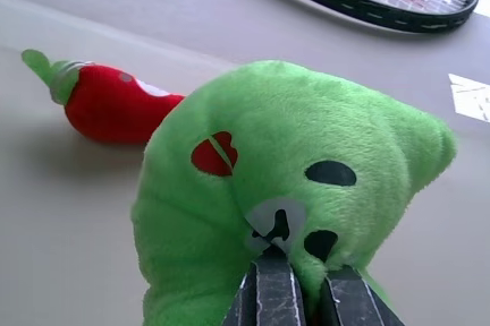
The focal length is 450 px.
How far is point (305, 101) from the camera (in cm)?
10.1
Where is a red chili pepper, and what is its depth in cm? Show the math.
Location: (110, 106)
Endpoints: (80, 132), (106, 67)
Apparent size = √((106 - 80)² + (132 - 67)²) = 70 px
True size ≈ 4.1 cm
Depth = focal length · true size / apparent size = 450 · 4.1 / 70 = 26.4 cm
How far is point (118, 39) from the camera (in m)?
0.325
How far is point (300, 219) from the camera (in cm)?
9.1
